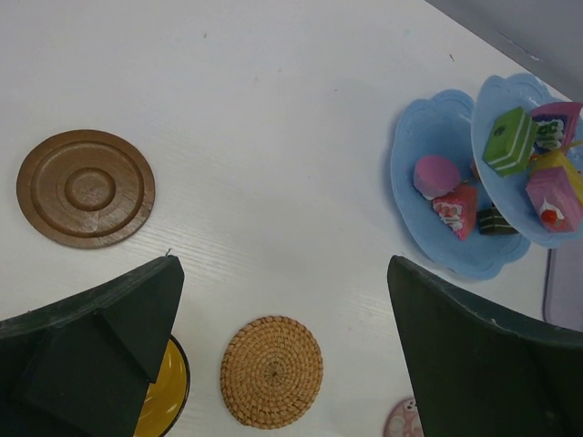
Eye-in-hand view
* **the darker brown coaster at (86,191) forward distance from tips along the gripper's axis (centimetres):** 14
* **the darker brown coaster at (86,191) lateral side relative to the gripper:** left
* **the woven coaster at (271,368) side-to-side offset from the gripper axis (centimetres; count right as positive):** -2
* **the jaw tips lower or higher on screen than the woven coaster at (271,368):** higher
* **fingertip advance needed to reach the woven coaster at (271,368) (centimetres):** 3
